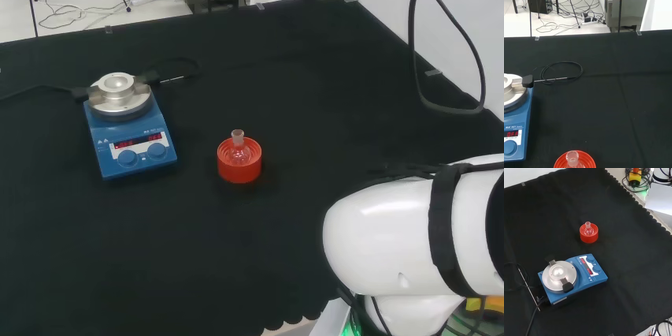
Prompt: Work out how far the red stand at (x=589, y=160) is from the camera's viewpoint. Give it in centimetres.
Response: 48.7

Prompt: How far is point (x=620, y=124) from me, looking through this camera (centimetres)?
Response: 62.4

Prompt: Is point (x=528, y=79) less than 30 centimetres away from where the picture was taken? Yes or no?
Response: No.

Prompt: How far does point (x=620, y=124) sit from the red stand at (x=589, y=160) (centimetres)?
Response: 17.4

Prompt: Between point (x=514, y=30) and point (x=666, y=150), which is at greater depth?
Response: point (x=514, y=30)

Prompt: What's the depth to point (x=622, y=74) (centimetres)?
Response: 80.1

Prompt: Does point (x=536, y=86) fall at a range of less than 40 centimetres from the camera? Yes or no?
Response: No.

Prompt: Distance of point (x=559, y=159) from camera < 70 centimetres? Yes or no?
Response: Yes.

